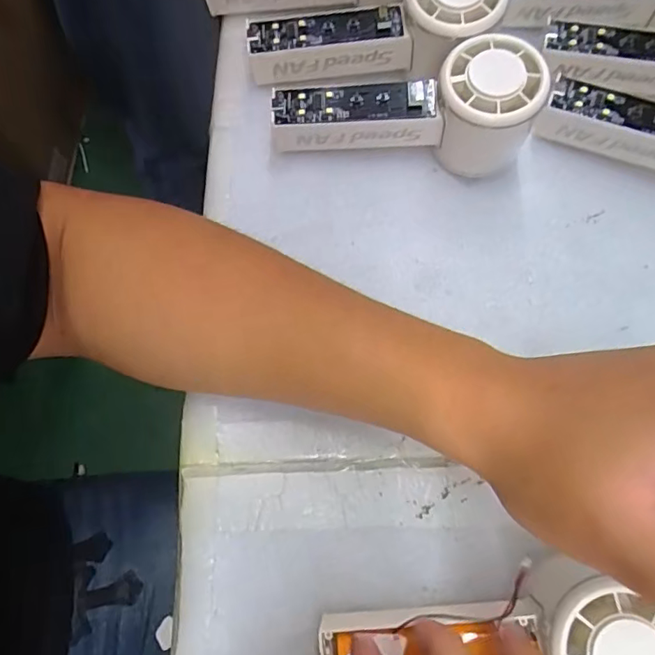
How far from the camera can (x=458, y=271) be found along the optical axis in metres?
0.307

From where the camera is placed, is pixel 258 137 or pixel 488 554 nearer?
pixel 488 554

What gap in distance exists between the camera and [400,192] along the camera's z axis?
1.037 feet

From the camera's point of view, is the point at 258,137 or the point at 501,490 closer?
the point at 501,490

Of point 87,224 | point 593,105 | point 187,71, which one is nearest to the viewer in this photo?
point 87,224

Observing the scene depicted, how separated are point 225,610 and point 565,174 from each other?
322mm

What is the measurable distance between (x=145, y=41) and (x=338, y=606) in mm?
573

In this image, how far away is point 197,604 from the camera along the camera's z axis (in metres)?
0.253

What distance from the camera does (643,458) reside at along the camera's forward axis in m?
0.144

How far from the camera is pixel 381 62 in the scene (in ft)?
1.050

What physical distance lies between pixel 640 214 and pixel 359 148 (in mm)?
183

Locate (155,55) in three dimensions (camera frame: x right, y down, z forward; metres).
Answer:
(-0.192, -0.303, 0.571)

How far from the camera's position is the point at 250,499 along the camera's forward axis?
26.5 centimetres

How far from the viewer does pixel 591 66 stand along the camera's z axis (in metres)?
0.324

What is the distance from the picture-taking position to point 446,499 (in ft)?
0.887

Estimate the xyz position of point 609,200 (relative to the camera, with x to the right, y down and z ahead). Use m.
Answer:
(0.180, -0.081, 0.327)

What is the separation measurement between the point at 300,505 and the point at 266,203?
179mm

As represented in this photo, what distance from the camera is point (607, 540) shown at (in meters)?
0.142

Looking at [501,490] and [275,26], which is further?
[275,26]

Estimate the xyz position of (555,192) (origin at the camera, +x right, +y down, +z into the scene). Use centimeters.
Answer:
(14.5, -8.6, 32.5)

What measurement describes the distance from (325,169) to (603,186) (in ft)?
0.588

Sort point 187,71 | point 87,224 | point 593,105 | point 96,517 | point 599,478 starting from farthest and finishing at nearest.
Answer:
point 187,71
point 96,517
point 593,105
point 87,224
point 599,478
